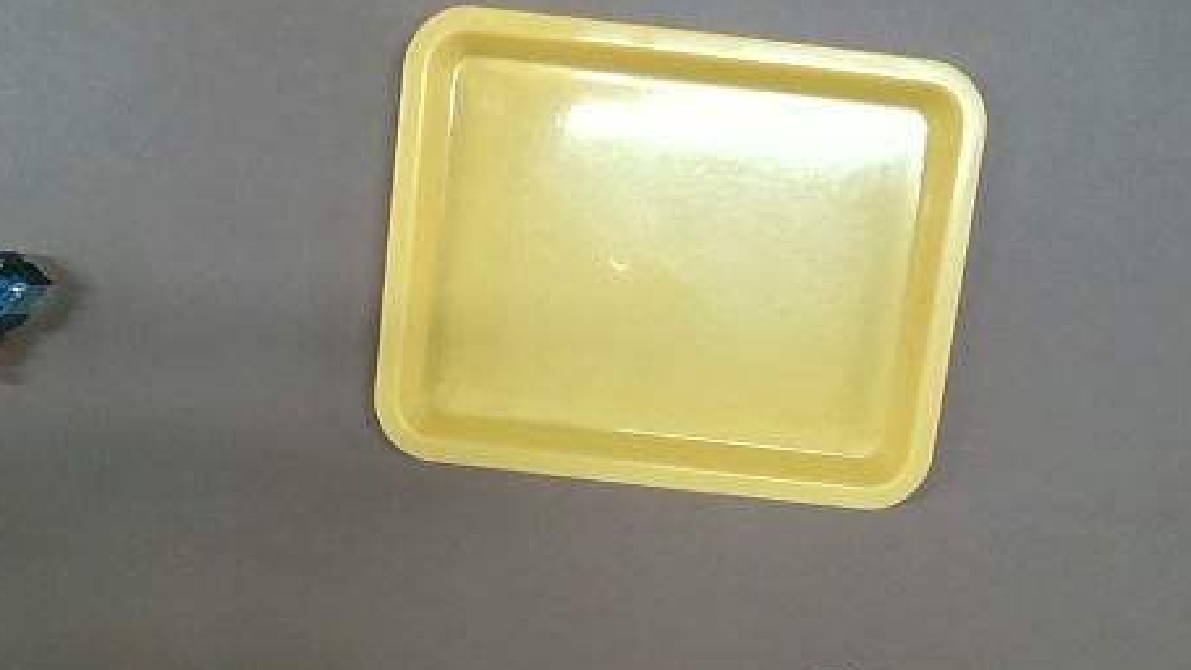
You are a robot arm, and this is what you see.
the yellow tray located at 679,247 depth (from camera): 24.0 in
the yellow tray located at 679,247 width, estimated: 13.0 in
